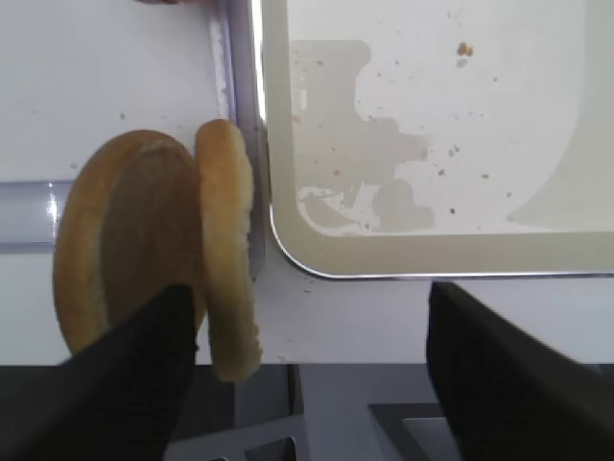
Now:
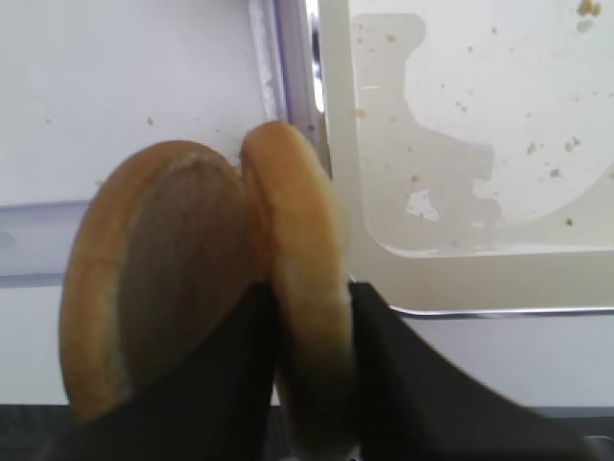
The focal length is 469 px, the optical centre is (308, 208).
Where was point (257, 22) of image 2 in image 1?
[215, 42]
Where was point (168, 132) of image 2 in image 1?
[138, 125]
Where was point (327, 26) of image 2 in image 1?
[270, 50]
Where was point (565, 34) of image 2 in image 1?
[448, 67]
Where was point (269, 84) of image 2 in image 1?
[223, 91]
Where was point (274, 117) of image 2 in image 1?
[226, 118]
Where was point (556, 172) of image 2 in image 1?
[442, 172]
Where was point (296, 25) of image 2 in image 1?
[247, 47]
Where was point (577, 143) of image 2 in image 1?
[457, 150]
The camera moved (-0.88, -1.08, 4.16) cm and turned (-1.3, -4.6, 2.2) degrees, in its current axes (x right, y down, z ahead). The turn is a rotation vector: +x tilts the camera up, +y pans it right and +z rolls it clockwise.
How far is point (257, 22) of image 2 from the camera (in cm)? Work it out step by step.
In image 1: (215, 42)
Lens distortion: small
With the camera's turn undone = (215, 42) rotated by (1.3, 4.6, -2.2) degrees = (247, 35)
Disparity in y = 35 - 22 = 13 px
Pixels from centre = 35 - 208 = -173 px
Depth = (focal length * move down - pixels from centre * move ahead) / disparity = (469 * (-1.08) - (-173) * 4.16) / 13 = (-506.52 - (-719.68)) / 13 = 213.16 / 13 = 16.4 cm
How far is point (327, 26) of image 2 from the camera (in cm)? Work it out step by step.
In image 1: (270, 50)
Lens distortion: small
With the camera's turn undone = (270, 50) rotated by (1.3, 4.6, -2.2) degrees = (301, 40)
Disparity in x = 301 - 327 = -26 px
Pixels from centre = 301 - 308 = -7 px
Depth = (focal length * move right - pixels from centre * move ahead) / disparity = (469 * (-0.88) - (-7) * 4.16) / (-26) = (-412.72 - (-29.12)) / (-26) = -383.6 / (-26) = 14.8 cm
